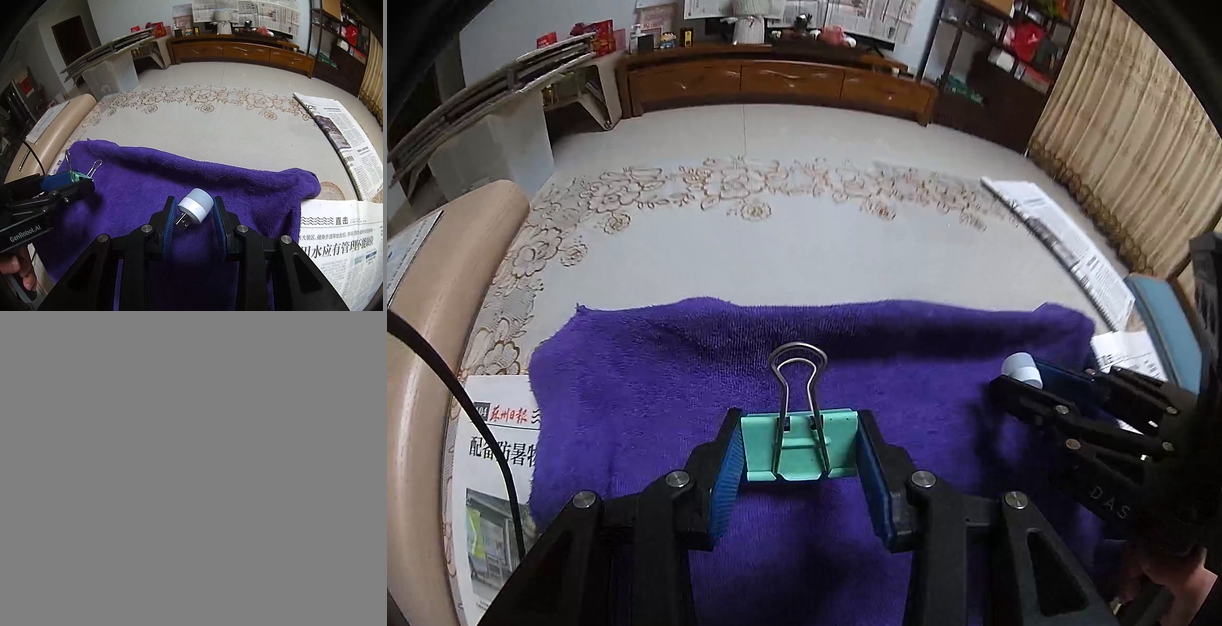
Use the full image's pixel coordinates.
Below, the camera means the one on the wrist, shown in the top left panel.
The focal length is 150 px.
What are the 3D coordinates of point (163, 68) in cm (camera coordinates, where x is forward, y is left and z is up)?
(151.4, 37.7, 117.0)

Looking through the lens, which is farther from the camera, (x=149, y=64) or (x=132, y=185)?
(x=149, y=64)

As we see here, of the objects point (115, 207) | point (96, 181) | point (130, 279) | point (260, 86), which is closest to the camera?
point (130, 279)

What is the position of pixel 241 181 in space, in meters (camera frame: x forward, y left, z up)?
(0.126, -0.042, -0.016)

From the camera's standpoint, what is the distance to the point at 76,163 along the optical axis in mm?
188

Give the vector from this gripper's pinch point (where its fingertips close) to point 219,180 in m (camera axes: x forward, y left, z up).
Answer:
(0.004, -0.021, 0.021)

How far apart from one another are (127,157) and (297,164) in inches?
8.46

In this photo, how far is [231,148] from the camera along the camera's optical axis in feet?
0.612

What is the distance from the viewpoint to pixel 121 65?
993mm

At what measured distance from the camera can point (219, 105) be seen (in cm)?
24.2

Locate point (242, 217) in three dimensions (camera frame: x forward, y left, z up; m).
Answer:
(0.129, -0.046, -0.052)

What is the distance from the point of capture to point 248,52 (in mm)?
1229

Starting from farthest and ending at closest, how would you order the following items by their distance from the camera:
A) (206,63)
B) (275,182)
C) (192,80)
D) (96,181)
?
(206,63), (192,80), (96,181), (275,182)

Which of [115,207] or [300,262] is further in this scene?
[115,207]

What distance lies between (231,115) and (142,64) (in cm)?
205.9

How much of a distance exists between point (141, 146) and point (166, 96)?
5.52 inches

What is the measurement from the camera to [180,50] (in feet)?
4.574

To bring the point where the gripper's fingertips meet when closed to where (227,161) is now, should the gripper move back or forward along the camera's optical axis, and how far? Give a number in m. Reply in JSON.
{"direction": "forward", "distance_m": 0.047}

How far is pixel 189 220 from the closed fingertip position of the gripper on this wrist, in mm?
17

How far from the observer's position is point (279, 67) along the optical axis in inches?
48.66

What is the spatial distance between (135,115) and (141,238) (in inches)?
10.06

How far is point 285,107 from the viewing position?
8.86 inches

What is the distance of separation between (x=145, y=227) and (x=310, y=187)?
0.132 metres

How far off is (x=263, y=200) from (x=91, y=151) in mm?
234

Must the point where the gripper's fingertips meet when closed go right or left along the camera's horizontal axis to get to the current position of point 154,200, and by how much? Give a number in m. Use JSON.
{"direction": "left", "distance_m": 0.044}

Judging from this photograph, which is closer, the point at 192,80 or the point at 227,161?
the point at 227,161

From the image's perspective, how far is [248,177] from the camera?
0.122 metres
